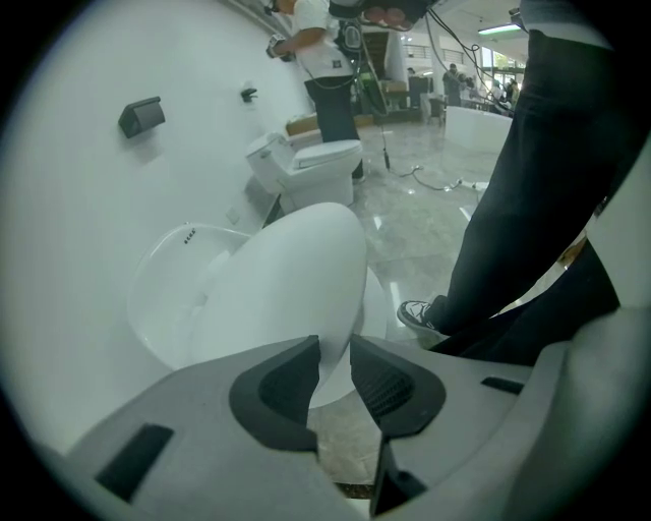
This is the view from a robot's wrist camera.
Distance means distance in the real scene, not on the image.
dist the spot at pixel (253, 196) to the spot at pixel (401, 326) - 127.1 cm
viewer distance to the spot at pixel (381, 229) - 94.3 cm
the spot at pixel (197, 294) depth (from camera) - 34.1 cm
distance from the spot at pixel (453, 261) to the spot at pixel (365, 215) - 63.7 cm
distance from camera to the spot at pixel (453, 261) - 69.5 cm
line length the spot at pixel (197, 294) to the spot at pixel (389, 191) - 136.9 cm
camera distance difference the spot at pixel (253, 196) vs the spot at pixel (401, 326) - 47.2 cm
